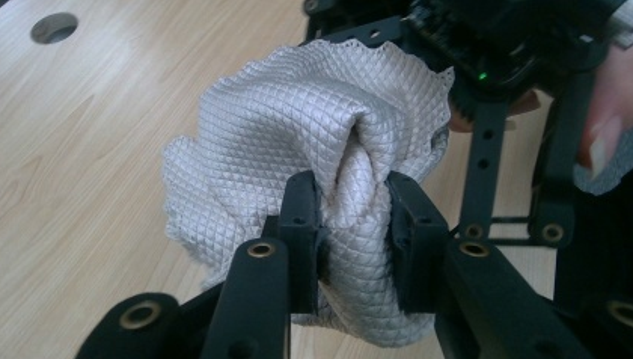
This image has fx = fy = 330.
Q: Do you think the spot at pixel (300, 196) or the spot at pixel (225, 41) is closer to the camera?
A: The spot at pixel (300, 196)
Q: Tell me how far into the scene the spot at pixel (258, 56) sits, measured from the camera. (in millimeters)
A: 323 mm
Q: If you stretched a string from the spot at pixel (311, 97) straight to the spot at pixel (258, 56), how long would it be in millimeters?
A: 256 mm
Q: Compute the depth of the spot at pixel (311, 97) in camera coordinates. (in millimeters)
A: 93 mm
